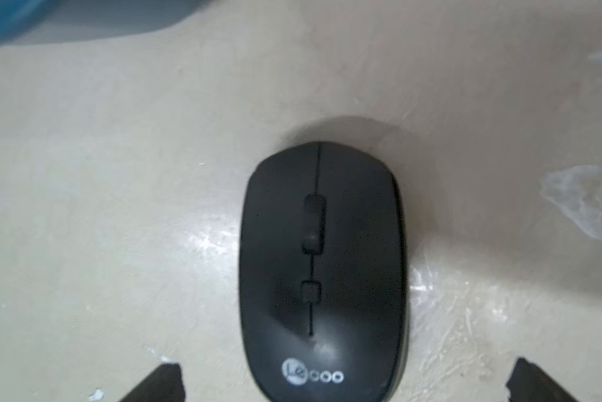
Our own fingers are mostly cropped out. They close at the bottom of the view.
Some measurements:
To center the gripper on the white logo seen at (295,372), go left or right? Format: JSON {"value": "left"}
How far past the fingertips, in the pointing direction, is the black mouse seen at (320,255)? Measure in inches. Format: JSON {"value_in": 1.1}
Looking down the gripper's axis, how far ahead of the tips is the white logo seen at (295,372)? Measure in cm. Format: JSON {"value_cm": 1.7}
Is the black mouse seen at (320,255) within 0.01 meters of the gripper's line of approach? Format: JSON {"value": false}
